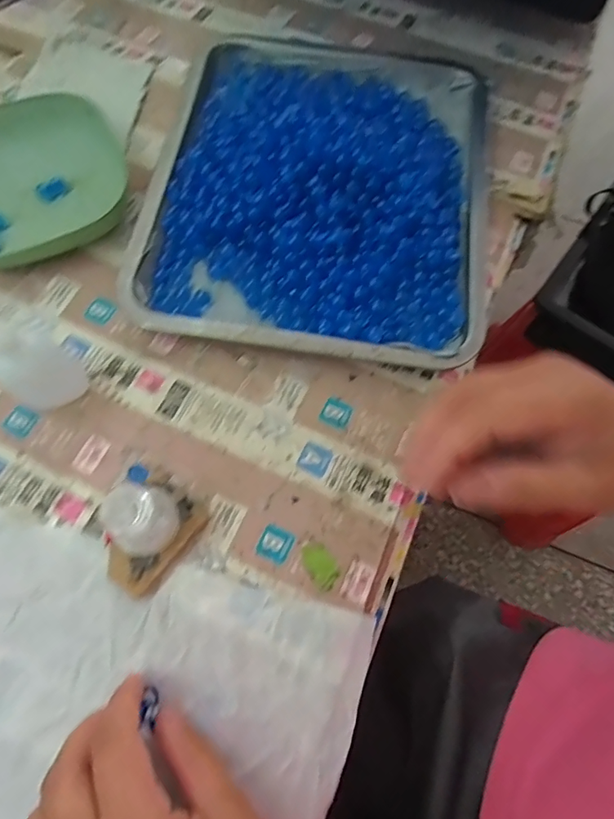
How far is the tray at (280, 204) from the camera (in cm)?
38.3
